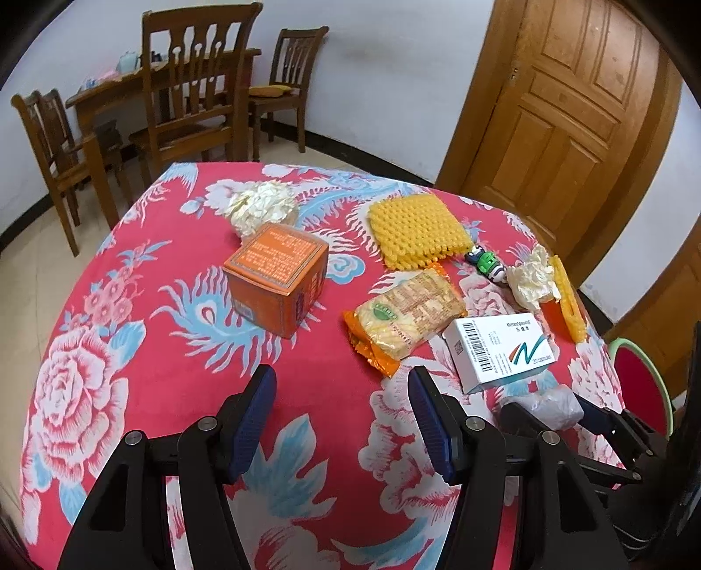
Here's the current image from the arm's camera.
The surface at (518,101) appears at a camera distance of 921 mm.
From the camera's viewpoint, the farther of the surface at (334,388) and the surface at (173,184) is the surface at (173,184).
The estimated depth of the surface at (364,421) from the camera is 141 mm.
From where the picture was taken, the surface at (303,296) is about 154 mm away.
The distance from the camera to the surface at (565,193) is 1013 mm.
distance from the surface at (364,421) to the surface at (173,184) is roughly 324 mm
